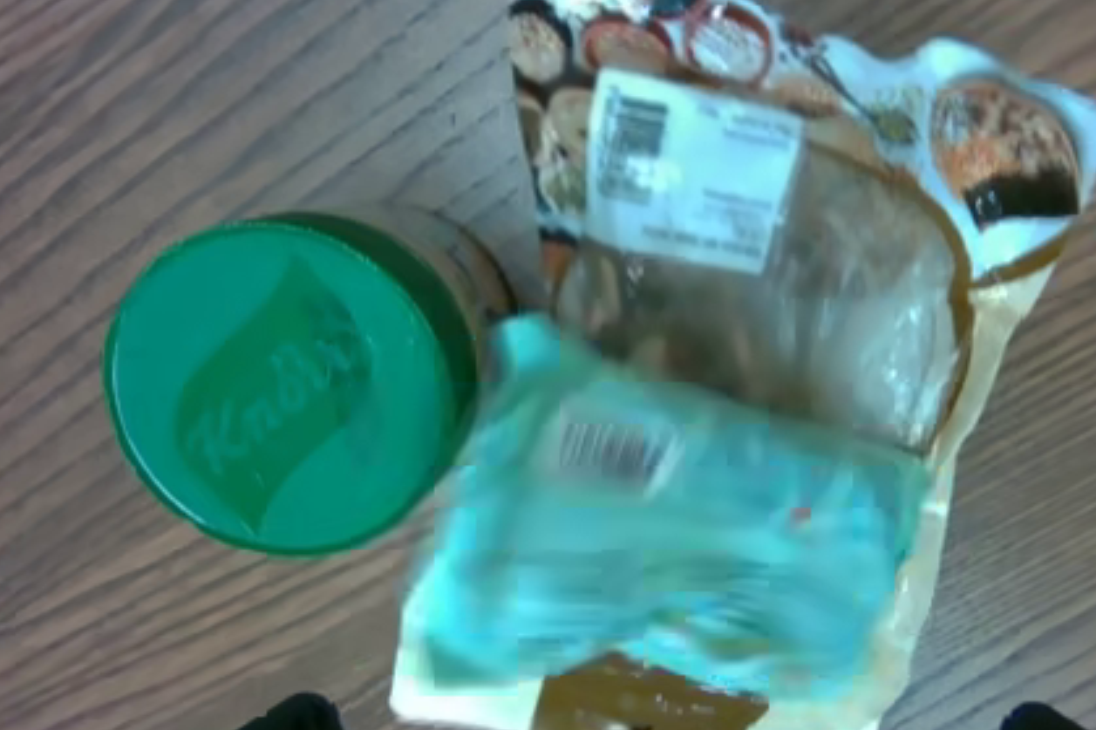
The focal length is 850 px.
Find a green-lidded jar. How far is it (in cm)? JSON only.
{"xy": [289, 378], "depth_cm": 15.9}
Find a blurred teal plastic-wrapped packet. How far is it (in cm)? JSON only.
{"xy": [686, 529], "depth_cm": 18.7}
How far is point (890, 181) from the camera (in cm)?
20.8
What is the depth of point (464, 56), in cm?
21.9
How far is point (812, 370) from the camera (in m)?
0.221
